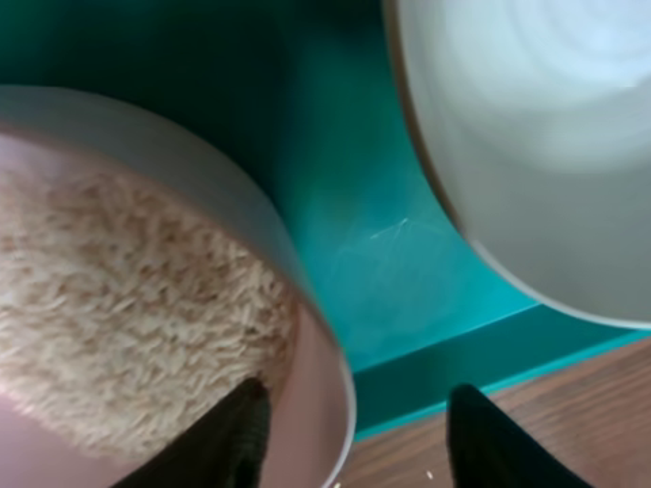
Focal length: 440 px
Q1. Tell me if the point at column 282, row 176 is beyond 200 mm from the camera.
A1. Nope

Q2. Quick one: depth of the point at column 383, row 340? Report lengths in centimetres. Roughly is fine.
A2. 14 cm

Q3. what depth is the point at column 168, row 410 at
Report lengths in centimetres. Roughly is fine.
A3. 12 cm

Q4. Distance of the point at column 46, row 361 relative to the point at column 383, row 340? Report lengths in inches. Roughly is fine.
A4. 4 in

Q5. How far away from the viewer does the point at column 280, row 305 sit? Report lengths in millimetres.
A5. 108 mm

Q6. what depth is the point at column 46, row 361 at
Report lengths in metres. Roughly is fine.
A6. 0.11 m

